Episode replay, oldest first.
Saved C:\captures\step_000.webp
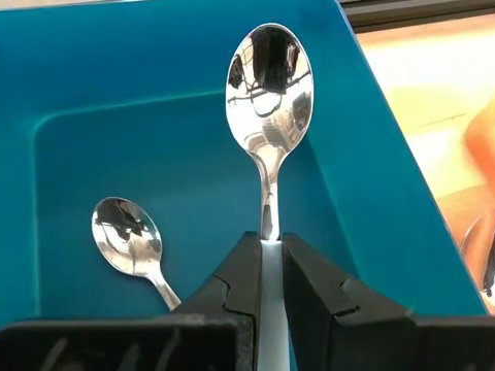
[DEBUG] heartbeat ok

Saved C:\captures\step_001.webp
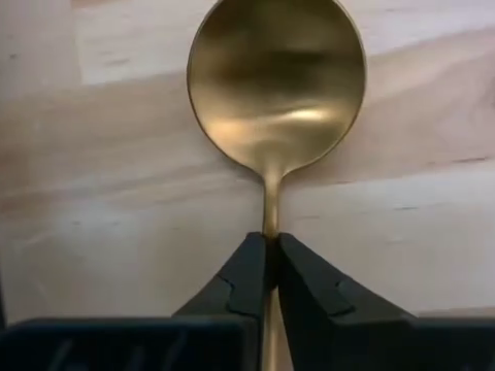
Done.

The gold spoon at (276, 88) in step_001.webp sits 0.098m from the camera.
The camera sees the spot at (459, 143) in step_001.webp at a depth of 0.104m.
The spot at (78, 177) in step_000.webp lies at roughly 0.187m from the camera.
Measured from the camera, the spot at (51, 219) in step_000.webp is 0.176m away.
